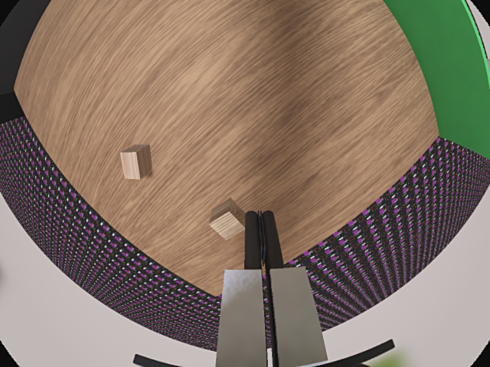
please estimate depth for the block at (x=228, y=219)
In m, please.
0.274 meters.
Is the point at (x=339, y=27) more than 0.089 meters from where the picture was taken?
Yes.
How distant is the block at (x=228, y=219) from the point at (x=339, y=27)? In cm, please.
35.9 centimeters.
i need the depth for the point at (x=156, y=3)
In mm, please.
156 millimeters.
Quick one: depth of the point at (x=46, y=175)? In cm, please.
116.3 centimeters.
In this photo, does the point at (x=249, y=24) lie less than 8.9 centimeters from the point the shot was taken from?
No.
